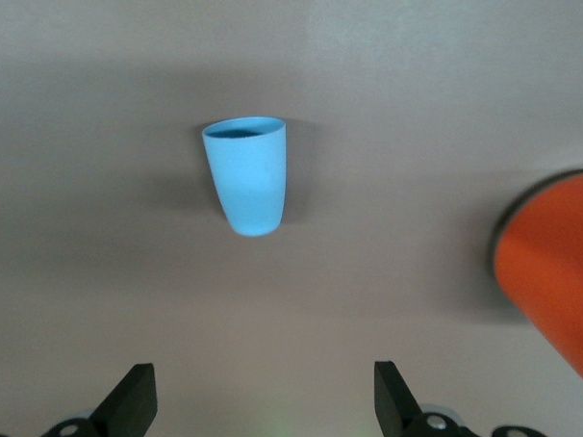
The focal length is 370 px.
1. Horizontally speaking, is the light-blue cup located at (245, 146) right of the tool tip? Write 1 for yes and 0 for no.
0
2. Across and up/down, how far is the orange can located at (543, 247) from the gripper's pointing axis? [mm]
right by 259mm and up by 22mm
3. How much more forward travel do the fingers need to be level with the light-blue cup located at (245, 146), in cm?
16.9cm
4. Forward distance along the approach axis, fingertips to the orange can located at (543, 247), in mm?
197mm
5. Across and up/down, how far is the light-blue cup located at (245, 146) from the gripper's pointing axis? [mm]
left by 25mm and up by 114mm
